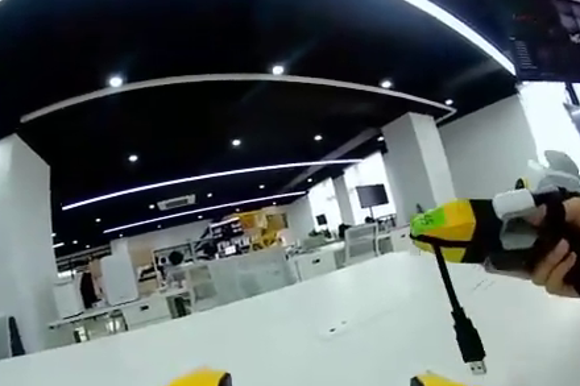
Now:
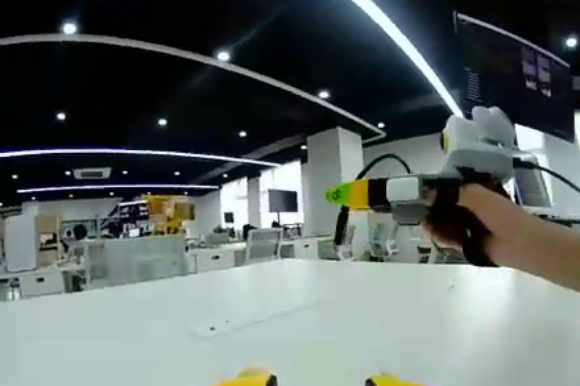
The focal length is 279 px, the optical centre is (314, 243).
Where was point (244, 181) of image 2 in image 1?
[329, 181]
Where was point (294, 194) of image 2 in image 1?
[381, 186]
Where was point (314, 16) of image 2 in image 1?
[351, 11]
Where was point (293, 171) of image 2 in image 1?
[376, 164]
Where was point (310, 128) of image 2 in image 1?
[382, 119]
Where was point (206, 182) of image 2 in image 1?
[292, 189]
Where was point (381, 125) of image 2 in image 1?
[449, 102]
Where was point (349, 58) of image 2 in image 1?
[399, 43]
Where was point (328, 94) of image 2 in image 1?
[390, 82]
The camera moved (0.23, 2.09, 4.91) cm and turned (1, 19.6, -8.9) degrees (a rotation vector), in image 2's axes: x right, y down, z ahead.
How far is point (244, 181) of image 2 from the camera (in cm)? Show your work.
Same point in image 1: (329, 181)
Lens distortion: small
With the camera's turn undone = (329, 181) rotated by (-1, -19.6, 8.9) degrees = (241, 180)
Shift in x = 241 − 244 = -3 px, too small to triangulate
Estimated depth ≈ 562.3 cm
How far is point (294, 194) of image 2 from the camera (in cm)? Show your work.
Same point in image 1: (381, 186)
Lens distortion: small
With the camera's turn undone = (381, 186) rotated by (-1, -19.6, 8.9) degrees = (292, 196)
Shift in x = 292 − 294 = -2 px, too small to triangulate
Estimated depth ≈ 464.8 cm
